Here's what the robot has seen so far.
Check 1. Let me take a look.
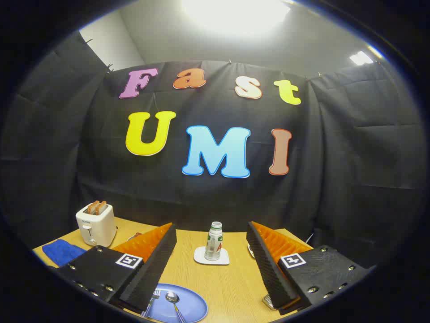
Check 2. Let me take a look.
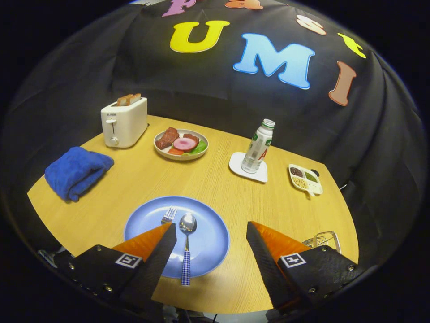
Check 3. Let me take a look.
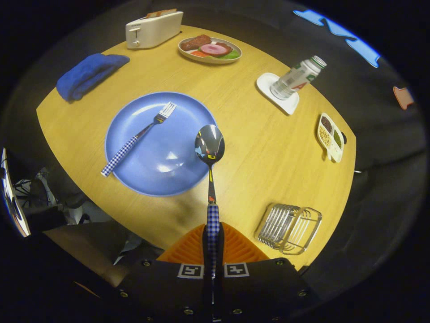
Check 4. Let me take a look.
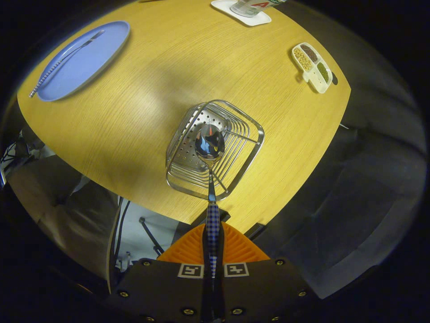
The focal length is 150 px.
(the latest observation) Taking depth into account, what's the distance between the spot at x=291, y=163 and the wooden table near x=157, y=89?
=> roughly 31.8 centimetres
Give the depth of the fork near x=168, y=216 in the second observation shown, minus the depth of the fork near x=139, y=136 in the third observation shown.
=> 4.0 centimetres
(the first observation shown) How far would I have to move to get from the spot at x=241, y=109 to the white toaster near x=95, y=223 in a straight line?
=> roughly 91.1 centimetres
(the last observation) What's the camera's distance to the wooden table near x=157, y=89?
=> roughly 18.5 centimetres
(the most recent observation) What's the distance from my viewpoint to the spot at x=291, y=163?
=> roughly 30.8 centimetres
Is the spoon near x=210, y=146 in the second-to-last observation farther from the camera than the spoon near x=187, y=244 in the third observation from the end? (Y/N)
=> N
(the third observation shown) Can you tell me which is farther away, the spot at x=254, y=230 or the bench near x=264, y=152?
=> the bench near x=264, y=152
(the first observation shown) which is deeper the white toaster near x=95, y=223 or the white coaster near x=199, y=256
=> the white coaster
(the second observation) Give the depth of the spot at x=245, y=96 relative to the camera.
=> roughly 60.1 centimetres
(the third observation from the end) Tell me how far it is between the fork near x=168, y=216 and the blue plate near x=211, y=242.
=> roughly 10.6 centimetres
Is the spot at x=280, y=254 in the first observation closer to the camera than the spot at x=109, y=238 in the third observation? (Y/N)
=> Y
